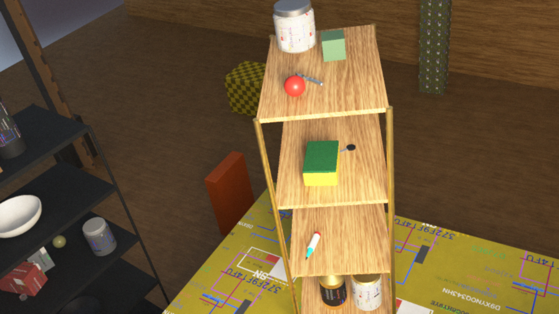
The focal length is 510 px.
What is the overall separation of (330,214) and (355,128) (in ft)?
0.773

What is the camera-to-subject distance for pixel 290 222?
5.276 feet

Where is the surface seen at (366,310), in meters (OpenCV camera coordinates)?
(0.220, 0.389, 1.295)

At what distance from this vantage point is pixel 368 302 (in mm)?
1274

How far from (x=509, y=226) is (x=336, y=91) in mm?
1837

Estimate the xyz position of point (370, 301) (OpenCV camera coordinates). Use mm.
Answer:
(227, 361, 1273)

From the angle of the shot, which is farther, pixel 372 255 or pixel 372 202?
pixel 372 255

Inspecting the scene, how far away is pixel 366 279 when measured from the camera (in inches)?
48.97

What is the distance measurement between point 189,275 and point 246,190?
51.1cm

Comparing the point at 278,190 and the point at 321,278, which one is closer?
the point at 278,190

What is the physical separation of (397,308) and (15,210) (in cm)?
114.3

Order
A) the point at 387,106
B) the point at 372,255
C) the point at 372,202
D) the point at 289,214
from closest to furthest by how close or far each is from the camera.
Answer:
the point at 387,106
the point at 372,202
the point at 372,255
the point at 289,214

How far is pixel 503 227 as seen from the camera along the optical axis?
242.8 cm

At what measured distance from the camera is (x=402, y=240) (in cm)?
148.1

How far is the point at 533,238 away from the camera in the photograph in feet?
7.706

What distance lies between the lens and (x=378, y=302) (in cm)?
128.9

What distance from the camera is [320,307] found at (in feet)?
4.364
